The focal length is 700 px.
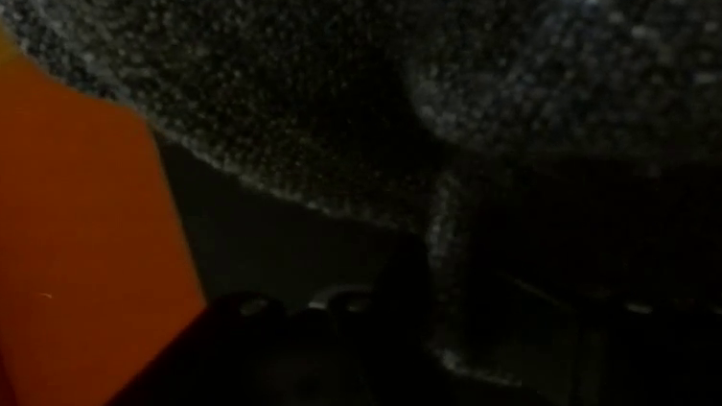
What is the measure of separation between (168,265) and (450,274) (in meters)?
0.56

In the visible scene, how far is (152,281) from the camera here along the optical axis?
0.65m

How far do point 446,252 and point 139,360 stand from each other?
58.3 centimetres

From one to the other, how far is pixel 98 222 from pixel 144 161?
0.07 metres

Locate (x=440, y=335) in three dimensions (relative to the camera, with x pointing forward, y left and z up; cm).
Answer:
(12.5, -1.4, -2.3)

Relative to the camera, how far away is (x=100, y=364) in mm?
657

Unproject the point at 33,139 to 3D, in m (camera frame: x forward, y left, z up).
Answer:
(0.685, 0.330, 0.064)

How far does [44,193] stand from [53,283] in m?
0.09

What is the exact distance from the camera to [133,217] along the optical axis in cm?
65.6

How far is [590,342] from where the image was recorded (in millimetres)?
111

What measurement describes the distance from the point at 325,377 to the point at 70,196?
62.0cm

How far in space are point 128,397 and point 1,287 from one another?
2.191ft

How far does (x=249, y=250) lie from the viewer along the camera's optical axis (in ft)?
0.57

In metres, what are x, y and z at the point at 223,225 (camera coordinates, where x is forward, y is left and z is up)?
(0.175, 0.035, -0.006)

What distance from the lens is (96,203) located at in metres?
0.67

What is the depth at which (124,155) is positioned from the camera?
66.2 cm

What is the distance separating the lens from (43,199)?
67.7 centimetres

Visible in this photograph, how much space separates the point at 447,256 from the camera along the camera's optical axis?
0.420 feet
